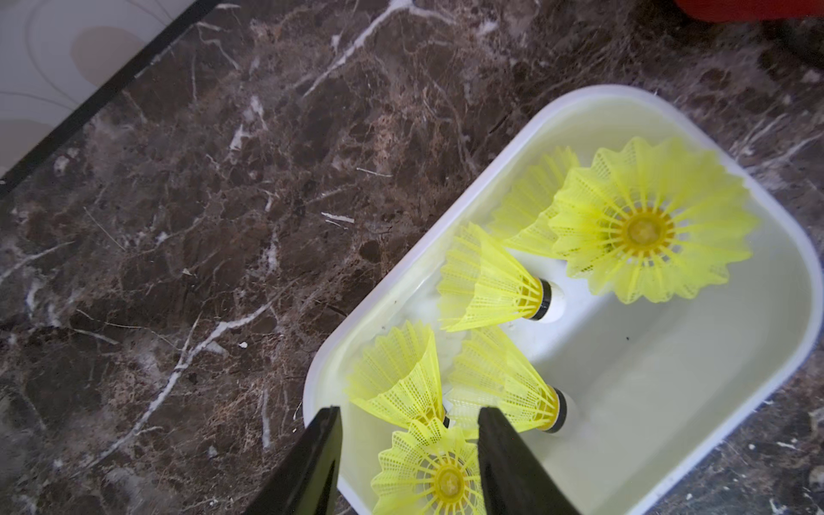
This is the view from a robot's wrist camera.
If the gripper's fingertips are the origin and the axes are the camera's (x right, y down, z forward), what are the marble's coordinates in centimeters?
Answer: (-16.7, -6.6, 13.4)
in camera coordinates (x right, y down, z forward), what is the position of the shuttlecock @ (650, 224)? use centimeters.
Answer: (11.7, -1.5, 13.8)
